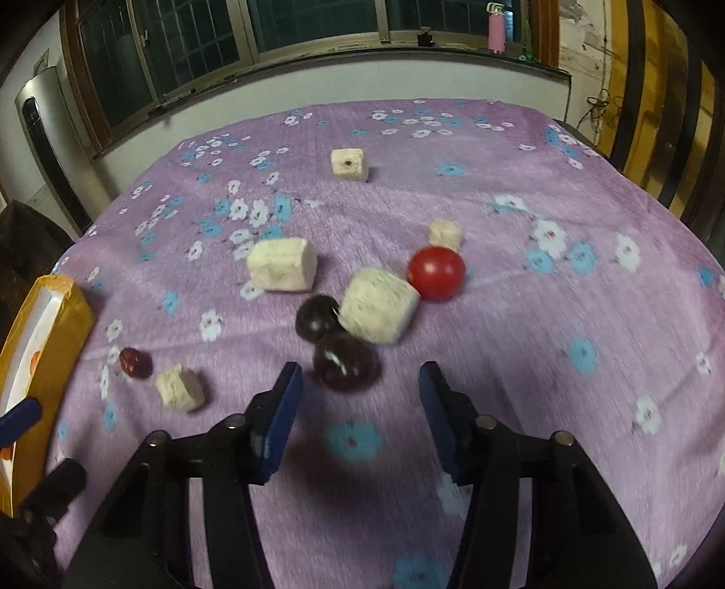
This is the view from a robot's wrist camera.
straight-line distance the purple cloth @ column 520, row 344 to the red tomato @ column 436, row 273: 0.055 m
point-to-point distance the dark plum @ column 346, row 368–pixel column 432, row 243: 0.095 m
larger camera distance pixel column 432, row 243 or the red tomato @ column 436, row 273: Pixel column 432, row 243
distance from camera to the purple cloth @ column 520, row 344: 0.119 m
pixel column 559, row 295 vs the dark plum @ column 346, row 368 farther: Pixel column 559, row 295
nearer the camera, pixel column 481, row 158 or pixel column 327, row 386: Pixel column 327, row 386
